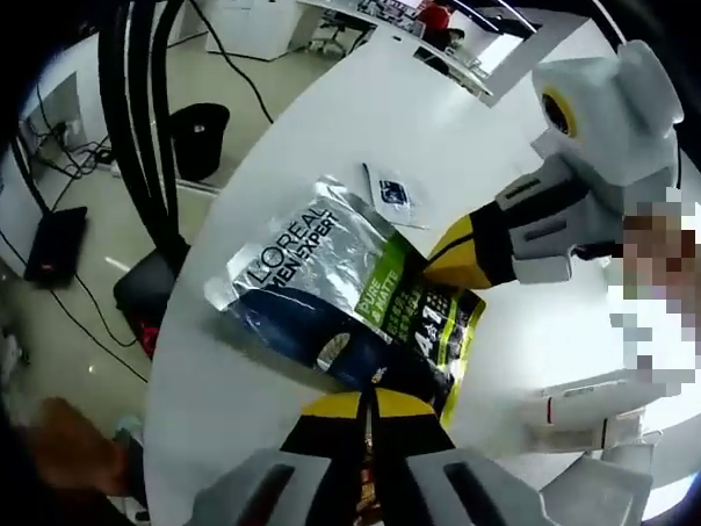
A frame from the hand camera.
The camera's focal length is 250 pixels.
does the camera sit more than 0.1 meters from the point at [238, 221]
yes

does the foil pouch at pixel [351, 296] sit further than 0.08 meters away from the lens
yes

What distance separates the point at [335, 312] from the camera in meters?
approximately 0.128 meters

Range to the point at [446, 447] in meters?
approximately 0.053 meters

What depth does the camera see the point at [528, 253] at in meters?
approximately 0.102 meters

